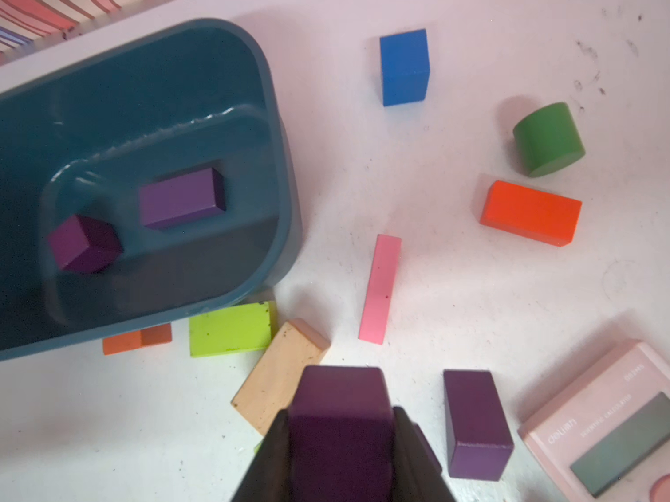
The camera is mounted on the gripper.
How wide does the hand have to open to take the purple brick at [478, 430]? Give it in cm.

roughly 3.3 cm

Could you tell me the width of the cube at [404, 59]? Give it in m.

I'd put it at 0.030 m.

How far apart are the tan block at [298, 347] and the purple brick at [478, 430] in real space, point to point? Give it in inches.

I'd say 4.3 in.

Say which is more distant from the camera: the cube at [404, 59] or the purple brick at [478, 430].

The cube lies farther out.

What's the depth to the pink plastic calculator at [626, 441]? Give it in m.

I'd estimate 0.158 m.

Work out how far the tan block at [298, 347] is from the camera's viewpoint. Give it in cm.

Around 18.2 cm.

